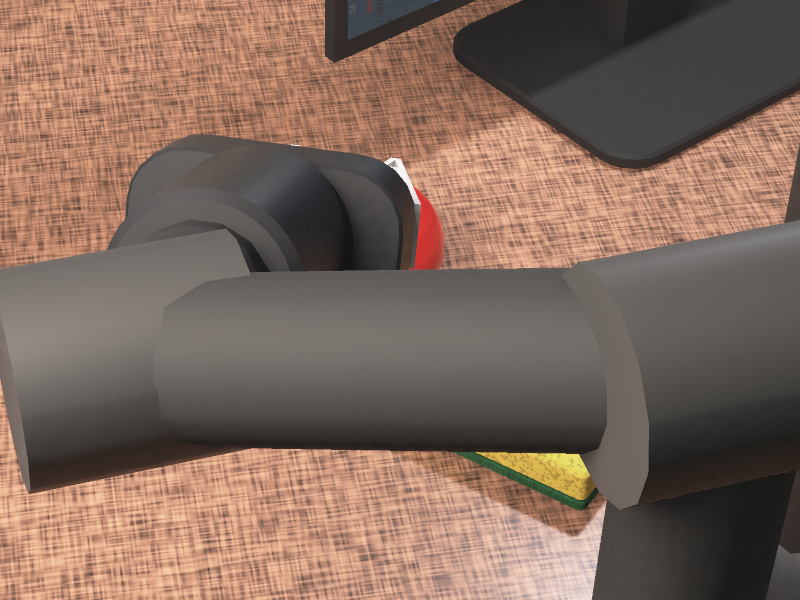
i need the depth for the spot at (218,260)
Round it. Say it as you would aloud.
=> fifty-two centimetres
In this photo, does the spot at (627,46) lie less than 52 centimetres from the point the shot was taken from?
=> no
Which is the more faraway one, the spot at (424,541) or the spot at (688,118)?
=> the spot at (688,118)
